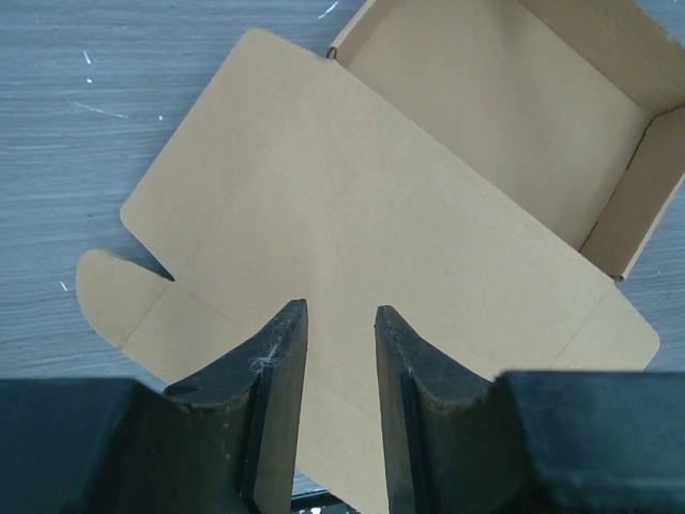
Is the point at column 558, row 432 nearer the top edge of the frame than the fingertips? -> No.
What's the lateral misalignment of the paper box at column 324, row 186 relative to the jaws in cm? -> Left by 1.0 centimeters.
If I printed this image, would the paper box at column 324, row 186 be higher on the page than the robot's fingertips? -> Yes.
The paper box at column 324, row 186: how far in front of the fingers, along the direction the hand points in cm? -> Approx. 13.3 centimeters.
